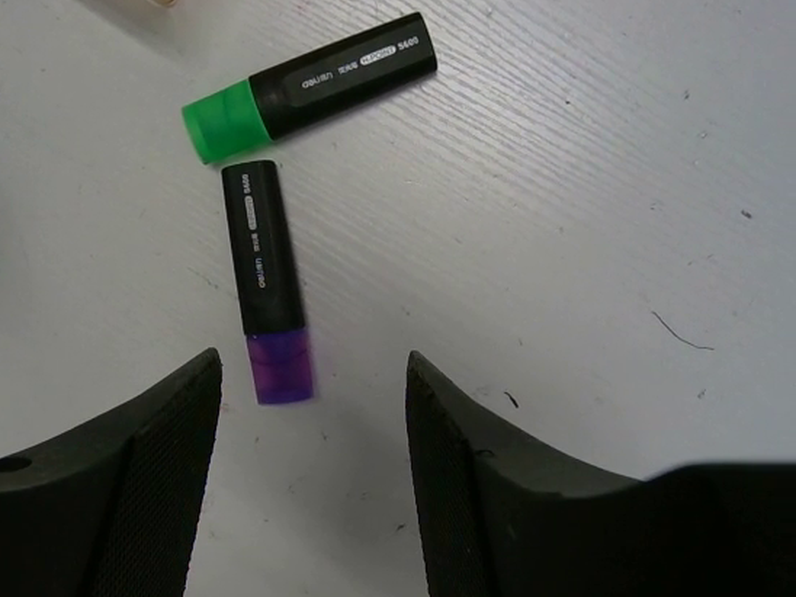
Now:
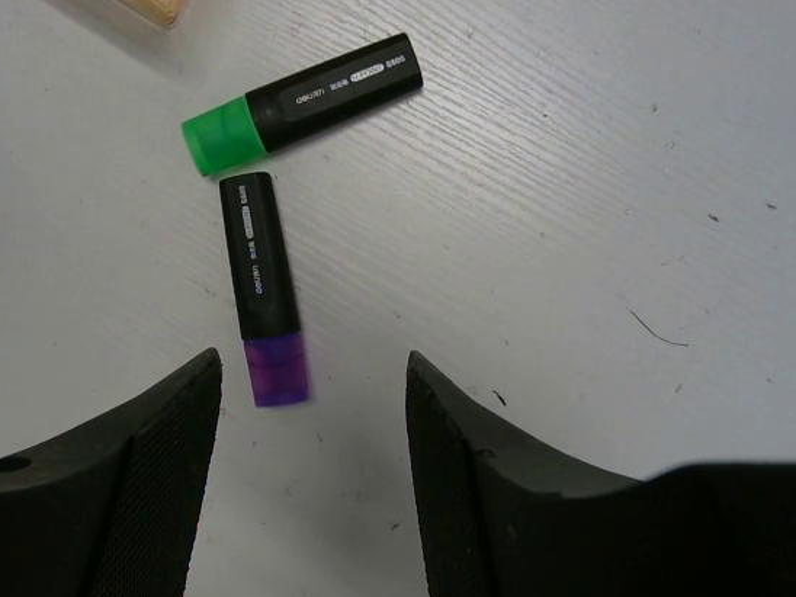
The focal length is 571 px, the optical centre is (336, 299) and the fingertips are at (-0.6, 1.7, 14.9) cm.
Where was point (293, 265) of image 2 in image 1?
[297, 258]
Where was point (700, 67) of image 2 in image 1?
[739, 51]
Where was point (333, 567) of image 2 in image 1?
[337, 565]
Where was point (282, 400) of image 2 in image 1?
[285, 397]
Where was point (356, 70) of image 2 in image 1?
[366, 52]
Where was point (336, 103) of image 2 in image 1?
[345, 88]
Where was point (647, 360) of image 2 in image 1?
[669, 364]
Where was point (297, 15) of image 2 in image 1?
out of view
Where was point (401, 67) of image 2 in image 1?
[414, 49]
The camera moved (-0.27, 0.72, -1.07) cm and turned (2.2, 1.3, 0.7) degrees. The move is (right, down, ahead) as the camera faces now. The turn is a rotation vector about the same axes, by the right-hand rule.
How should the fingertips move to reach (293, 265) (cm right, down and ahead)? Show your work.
In image 1: (297, 258)
Lens distortion: small
Corrected for the turn = (297, 258) rotated by (-2.2, -1.3, -0.7) degrees = (284, 280)
Shift in y = 280 - 265 = 15 px
Pixels from centre = 280 - 299 = -19 px
Depth = (focal length * move down - pixels from centre * move ahead) / shift = (571 * 0.72 - (-19) * (-1.07)) / 15 = (411.12 - 20.33) / 15 = 390.79 / 15 = 26.1 cm
Right of the camera = (x - centre x) * depth / focal length = (293 - 336) * 26.1 / 571 = -2.0 cm
Down from the camera = (y - centre y) * depth / focal length = (265 - 299) * 26.1 / 571 = -1.6 cm
Offset = (right, down, depth) - fingertips = (-2.0, -1.6, 26.1) - (-0.6, 1.7, 14.9) = (-1.4, -3.3, 11.2) cm
Is that point where the fingertips would close? no
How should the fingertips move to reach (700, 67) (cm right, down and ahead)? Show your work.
In image 1: (739, 51)
Lens distortion: small
Corrected for the turn = (739, 51) rotated by (-2.2, -1.3, -0.7) degrees = (711, 76)
Shift in x = 711 - 700 = 11 px
Pixels from centre = 711 - 336 = 375 px
Depth = (focal length * move right - pixels from centre * move ahead) / shift = (571 * (-0.27) - 375 * (-1.07)) / 11 = (-154.17 - (-401.25)) / 11 = 247.08 / 11 = 22.5 cm
Right of the camera ≈ 14.6 cm
Down from the camera ≈ -9.3 cm
Offset = (right, down, depth) - fingertips = (14.6, -9.3, 22.5) - (-0.6, 1.7, 14.9) = (15.2, -11.0, 7.6) cm
Is that point where the fingertips would close? no
